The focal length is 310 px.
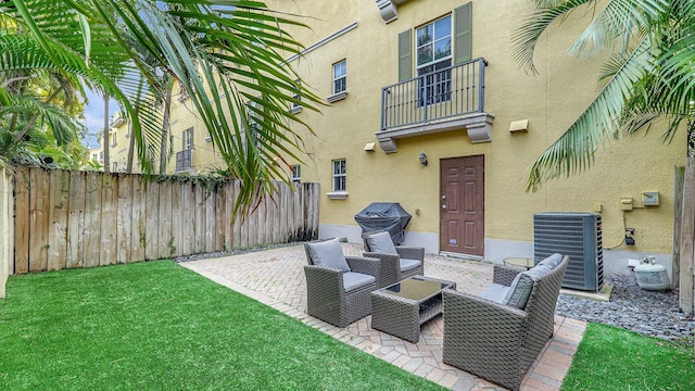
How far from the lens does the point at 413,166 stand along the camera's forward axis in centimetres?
827

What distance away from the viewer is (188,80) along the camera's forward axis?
0.73m

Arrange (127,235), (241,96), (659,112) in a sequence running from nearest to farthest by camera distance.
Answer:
(241,96)
(659,112)
(127,235)

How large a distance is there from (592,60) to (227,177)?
827cm

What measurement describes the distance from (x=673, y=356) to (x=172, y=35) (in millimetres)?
4446

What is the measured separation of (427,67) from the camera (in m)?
8.04

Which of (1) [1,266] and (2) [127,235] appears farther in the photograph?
(2) [127,235]

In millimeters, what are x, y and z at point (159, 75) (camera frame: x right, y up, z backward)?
(-1342, 855, -2238)

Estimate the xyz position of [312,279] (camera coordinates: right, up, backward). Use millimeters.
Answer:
(-430, -1026, -3832)

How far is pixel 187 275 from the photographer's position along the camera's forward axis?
572 centimetres

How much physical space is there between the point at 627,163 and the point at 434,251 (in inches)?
159

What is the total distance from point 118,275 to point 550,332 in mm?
6621

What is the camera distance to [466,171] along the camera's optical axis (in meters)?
7.36

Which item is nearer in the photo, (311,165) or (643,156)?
(643,156)

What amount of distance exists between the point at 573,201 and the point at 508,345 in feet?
15.7

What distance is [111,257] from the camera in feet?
21.5

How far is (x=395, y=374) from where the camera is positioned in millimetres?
2627

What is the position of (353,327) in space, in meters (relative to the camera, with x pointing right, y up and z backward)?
(0.07, -1.50, -3.58)

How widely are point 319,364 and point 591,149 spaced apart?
356 cm

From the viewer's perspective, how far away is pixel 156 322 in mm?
3578

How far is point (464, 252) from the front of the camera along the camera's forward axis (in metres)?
7.32

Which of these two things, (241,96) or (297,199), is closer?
(241,96)

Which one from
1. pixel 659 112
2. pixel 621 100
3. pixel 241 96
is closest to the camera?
pixel 241 96
